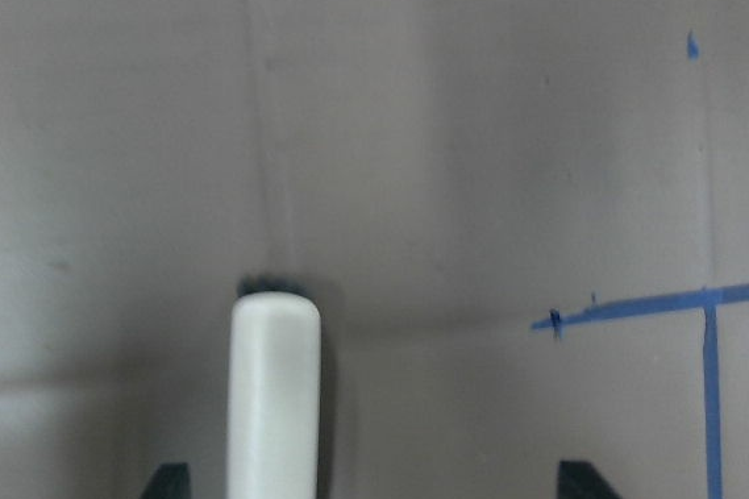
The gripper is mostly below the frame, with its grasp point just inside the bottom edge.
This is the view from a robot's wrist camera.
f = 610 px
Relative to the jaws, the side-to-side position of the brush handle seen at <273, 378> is 1.5 in left.
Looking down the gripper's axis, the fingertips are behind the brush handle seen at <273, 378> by 4.1 in.
